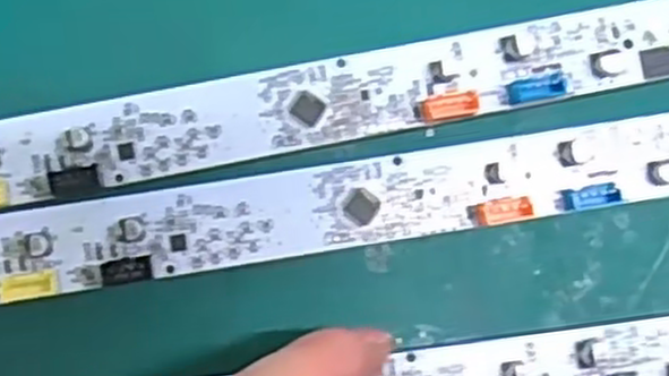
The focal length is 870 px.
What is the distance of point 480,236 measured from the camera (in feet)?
0.763

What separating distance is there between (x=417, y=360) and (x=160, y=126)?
86 mm

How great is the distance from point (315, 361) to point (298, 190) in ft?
0.154

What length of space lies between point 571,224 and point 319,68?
0.079 m

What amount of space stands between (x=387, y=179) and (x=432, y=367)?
48 mm

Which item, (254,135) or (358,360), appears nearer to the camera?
(358,360)

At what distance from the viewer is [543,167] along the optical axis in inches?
8.82

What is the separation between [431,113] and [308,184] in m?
0.035

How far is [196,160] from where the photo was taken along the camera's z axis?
0.705 ft

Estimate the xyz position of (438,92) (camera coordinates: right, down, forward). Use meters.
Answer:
(0.026, -0.024, 0.223)

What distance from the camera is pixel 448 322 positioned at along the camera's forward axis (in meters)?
0.229

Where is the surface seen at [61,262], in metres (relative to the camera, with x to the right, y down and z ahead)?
(-0.066, 0.018, 0.207)

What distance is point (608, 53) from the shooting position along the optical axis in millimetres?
227

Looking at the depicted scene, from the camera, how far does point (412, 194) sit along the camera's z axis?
0.721 feet

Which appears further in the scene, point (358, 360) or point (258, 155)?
point (258, 155)

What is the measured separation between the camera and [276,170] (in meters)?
0.221

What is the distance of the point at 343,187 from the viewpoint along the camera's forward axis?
21.8cm

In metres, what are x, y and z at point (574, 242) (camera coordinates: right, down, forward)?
(0.064, 0.015, 0.234)

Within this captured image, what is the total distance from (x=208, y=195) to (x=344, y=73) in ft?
0.152

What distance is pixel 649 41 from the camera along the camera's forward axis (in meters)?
0.231
